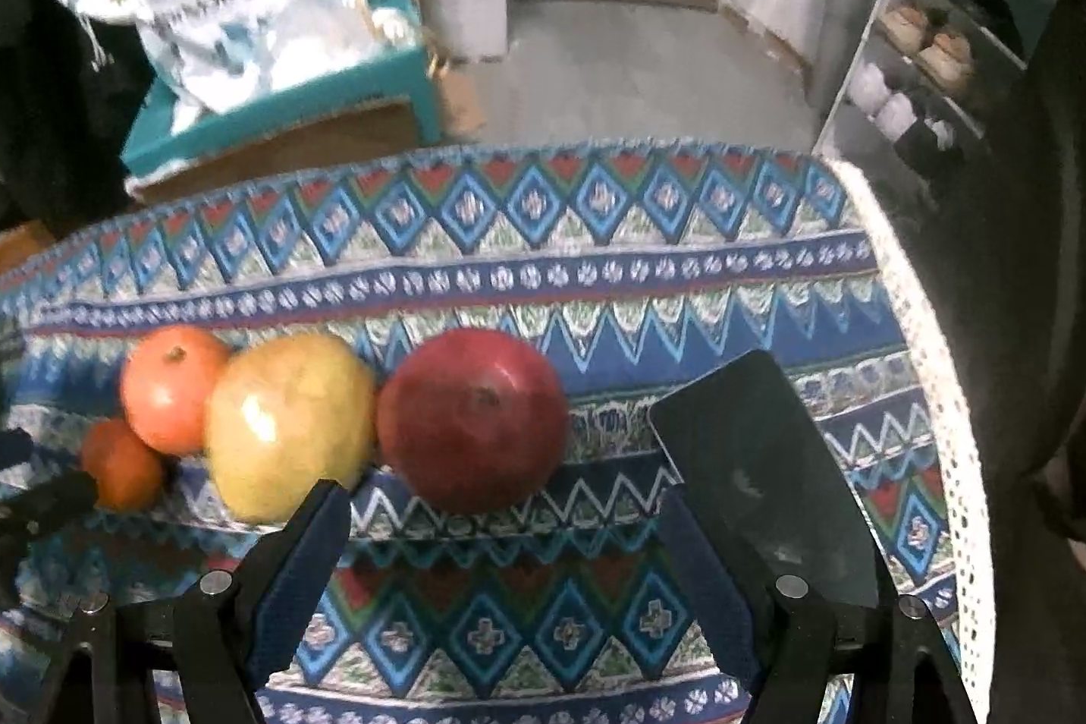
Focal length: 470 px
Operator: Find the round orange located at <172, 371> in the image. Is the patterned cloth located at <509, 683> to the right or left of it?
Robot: Right.
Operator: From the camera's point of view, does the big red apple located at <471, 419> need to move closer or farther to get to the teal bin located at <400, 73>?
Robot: Farther.
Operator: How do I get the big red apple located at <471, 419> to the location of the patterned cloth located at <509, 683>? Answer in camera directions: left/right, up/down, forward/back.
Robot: 1.2cm to the right, 11.0cm down and 0.9cm forward.
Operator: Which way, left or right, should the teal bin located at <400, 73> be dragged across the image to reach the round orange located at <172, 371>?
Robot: Left.
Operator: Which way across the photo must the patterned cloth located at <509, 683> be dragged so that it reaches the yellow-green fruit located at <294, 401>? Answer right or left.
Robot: Left.
